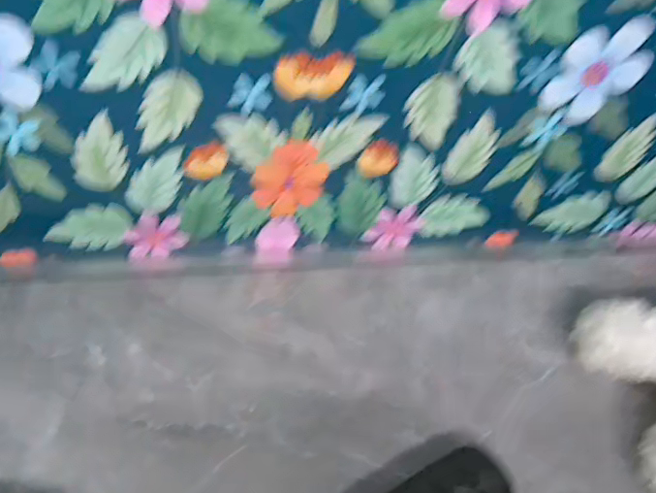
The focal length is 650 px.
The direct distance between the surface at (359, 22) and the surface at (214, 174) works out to 6.6 in.
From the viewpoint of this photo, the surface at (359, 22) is 20.5 in away.
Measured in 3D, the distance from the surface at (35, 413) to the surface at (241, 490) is 7.0 in.
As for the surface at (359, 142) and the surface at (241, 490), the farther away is the surface at (359, 142).
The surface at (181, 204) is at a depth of 23.5 in.
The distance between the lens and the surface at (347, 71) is 21.6 in.
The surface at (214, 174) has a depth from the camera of 23.0 in.
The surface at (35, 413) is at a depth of 19.4 in.
